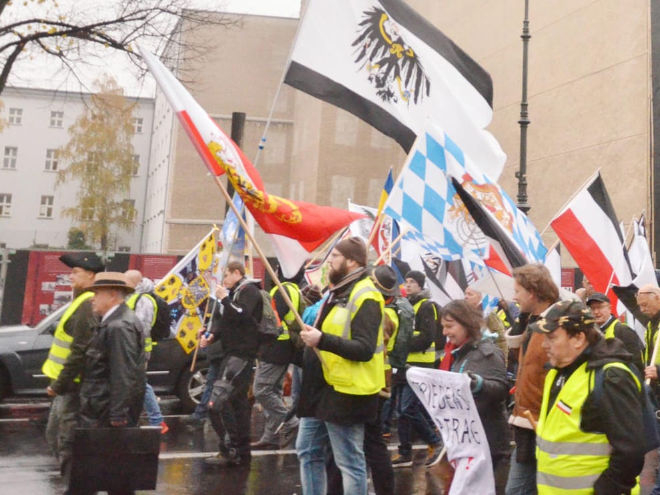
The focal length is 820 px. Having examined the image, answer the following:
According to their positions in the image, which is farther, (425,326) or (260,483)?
(425,326)

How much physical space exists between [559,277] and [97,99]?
9862 mm

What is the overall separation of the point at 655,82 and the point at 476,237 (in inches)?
827

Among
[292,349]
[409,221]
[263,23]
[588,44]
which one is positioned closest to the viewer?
[409,221]

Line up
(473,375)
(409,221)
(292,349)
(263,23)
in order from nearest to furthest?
(473,375)
(409,221)
(292,349)
(263,23)

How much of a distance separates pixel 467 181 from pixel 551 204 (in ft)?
77.8

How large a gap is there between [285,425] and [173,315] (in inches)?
94.6

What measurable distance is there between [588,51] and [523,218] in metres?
22.8

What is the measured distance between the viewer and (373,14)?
7.28 metres

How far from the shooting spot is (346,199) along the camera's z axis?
4037 centimetres

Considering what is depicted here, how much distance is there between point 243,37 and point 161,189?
35.9 ft

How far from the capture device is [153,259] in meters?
18.6

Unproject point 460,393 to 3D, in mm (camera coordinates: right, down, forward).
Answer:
(769, 861, 4799)

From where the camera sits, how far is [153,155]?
199ft

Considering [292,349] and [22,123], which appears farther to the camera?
[22,123]

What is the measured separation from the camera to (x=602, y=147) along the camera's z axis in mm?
27262

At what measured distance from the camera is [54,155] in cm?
6251

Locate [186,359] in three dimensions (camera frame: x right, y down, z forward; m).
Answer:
(-1.95, 1.52, 11.17)

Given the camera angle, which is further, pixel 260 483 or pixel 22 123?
pixel 22 123

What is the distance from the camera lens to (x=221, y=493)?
6912 mm

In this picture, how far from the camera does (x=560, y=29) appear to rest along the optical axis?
2911 centimetres

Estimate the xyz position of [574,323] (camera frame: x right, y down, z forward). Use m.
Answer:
(1.09, 0.34, 3.64)

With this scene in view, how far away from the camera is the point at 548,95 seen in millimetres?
29706
